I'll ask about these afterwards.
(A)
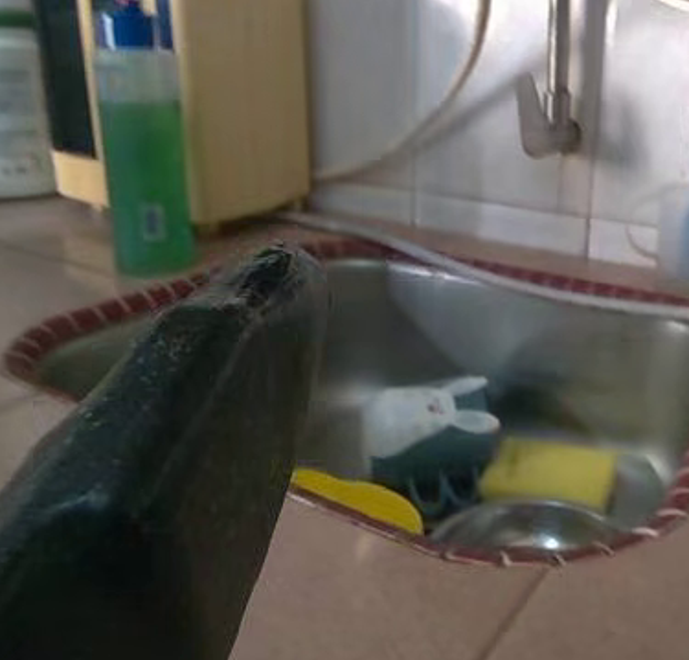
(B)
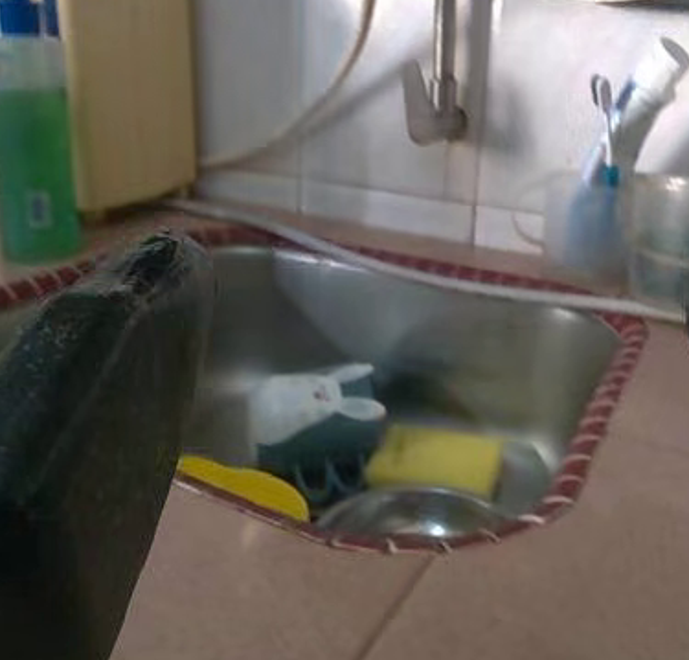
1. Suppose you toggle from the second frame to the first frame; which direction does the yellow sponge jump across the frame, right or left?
right
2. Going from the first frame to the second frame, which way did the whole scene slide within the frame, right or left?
left
